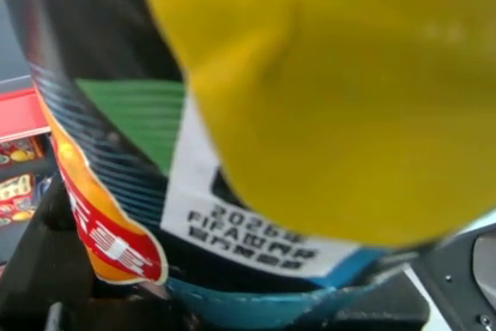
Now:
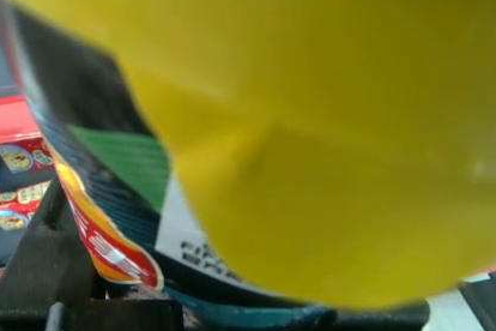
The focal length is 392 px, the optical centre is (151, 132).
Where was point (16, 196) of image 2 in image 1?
out of view
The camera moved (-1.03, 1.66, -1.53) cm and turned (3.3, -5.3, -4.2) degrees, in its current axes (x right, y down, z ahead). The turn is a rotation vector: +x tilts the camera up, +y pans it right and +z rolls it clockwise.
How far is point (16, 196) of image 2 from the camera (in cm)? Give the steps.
Match in image 1: out of view, so can't triangulate
Depth by eye ≈ 55.5 cm
